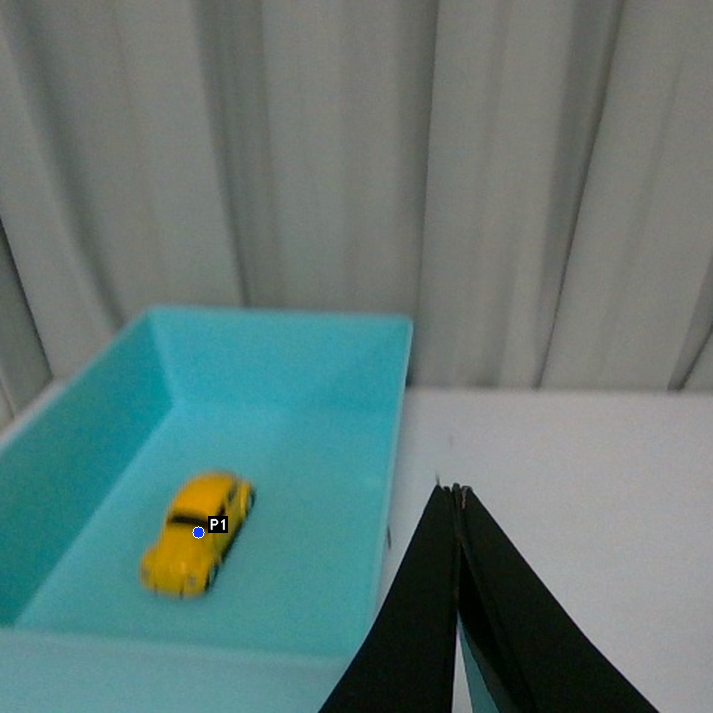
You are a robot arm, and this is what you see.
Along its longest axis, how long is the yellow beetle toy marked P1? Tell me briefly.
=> From one end to the other, the yellow beetle toy marked P1 is roughly 8.9cm.
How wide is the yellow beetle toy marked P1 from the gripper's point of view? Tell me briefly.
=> The width across the yellow beetle toy marked P1 works out to 4.5cm.
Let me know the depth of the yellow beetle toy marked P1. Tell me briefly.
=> From the viewpoint of this photo, the yellow beetle toy marked P1 is 38.7cm away.
